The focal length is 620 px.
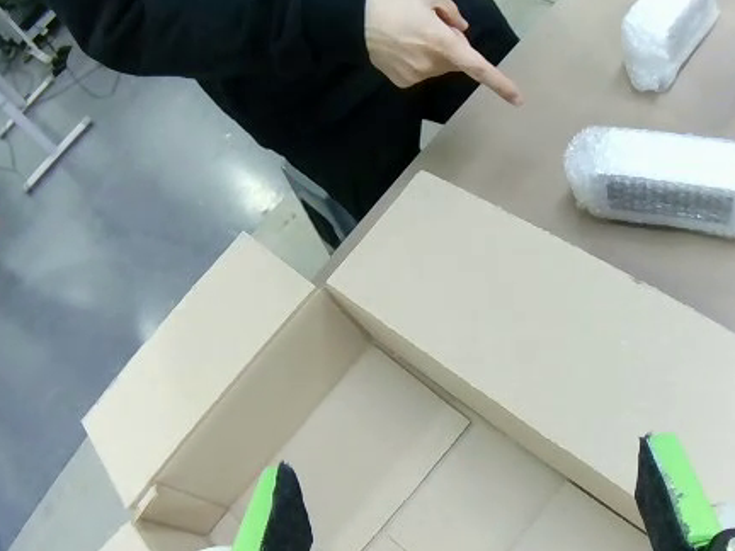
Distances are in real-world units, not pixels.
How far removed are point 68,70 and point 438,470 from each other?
3809 mm

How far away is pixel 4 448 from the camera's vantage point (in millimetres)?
1986

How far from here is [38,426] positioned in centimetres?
196.0

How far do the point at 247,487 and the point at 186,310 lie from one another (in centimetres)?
16.9

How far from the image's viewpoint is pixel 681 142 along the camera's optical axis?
0.45m

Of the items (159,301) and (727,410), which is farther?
(159,301)

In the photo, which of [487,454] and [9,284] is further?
[9,284]

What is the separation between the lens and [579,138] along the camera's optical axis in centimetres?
49.1

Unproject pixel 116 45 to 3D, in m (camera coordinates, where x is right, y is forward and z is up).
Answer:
(-0.239, 0.520, 0.215)

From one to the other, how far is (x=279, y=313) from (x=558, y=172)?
0.991ft

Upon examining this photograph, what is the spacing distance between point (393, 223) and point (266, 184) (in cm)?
170.0

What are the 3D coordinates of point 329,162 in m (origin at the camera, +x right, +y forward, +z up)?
(-0.053, 0.829, 0.154)

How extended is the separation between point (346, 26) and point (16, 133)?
11.488 ft

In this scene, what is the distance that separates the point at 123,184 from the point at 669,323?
97.46 inches

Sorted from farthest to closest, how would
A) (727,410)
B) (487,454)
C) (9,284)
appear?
(9,284), (487,454), (727,410)

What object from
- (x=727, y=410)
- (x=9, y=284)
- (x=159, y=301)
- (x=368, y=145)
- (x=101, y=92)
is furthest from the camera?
(x=101, y=92)

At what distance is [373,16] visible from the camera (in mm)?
487

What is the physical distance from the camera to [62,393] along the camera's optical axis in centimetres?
198.8

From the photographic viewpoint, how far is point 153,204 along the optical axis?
2305mm

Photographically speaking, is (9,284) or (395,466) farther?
(9,284)

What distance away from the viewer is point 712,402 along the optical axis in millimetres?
323

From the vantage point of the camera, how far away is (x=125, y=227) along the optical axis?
2.31 meters

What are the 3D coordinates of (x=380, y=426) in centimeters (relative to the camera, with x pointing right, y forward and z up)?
(1.0, 51.4, -12.8)
